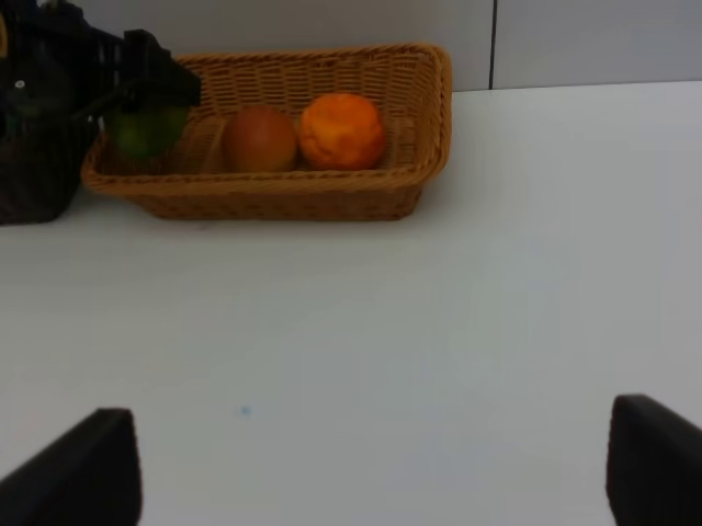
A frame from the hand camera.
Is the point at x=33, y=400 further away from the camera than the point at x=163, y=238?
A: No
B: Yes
A

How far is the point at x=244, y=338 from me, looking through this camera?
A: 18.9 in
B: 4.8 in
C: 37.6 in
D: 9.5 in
A

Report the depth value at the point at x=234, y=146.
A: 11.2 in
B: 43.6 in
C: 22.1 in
C

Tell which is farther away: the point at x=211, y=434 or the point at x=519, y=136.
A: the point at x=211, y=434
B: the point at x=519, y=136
B

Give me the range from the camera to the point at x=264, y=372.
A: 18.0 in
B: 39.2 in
A

